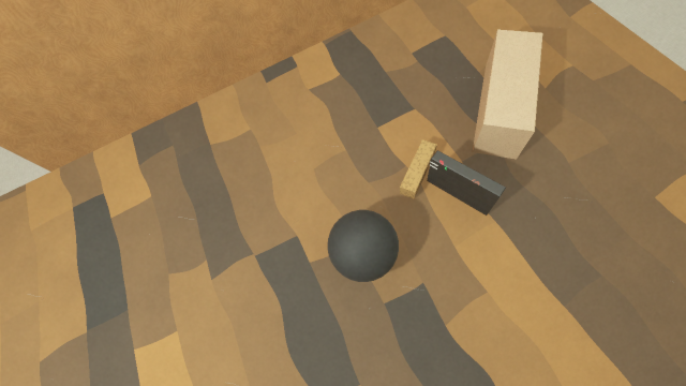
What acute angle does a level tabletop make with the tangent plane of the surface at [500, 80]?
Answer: roughly 0 degrees
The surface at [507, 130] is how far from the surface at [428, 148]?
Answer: roughly 8 cm
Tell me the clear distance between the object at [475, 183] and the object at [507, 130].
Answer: roughly 5 cm
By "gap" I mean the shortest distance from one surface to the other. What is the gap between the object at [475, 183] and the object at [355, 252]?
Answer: roughly 7 cm
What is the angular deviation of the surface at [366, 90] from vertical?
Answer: roughly 90 degrees
